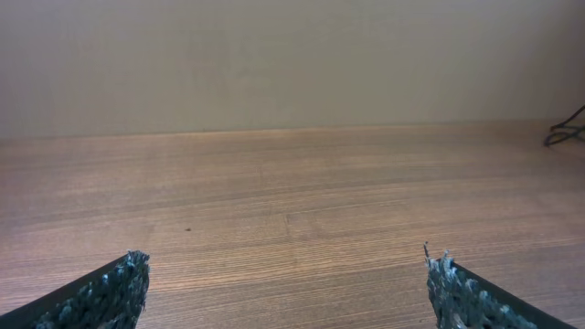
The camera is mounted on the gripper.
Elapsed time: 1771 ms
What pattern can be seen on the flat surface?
Wood grain
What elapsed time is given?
The elapsed time given is 1771 ms.
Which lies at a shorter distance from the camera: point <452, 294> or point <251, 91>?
Point <452, 294>
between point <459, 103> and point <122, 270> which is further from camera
Point <459, 103>
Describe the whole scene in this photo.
A mostly empty wooden surface stretches back to a plain, pale wall. The dark tips of a gripper reach in from the two lower corners. A bit of thin, dark, cord-like material is partly visible at the right edge.
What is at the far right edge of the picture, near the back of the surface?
A dark, looped, cord-like object
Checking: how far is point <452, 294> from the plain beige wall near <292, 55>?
About 0.545 metres
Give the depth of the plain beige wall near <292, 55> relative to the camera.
About 0.567 metres
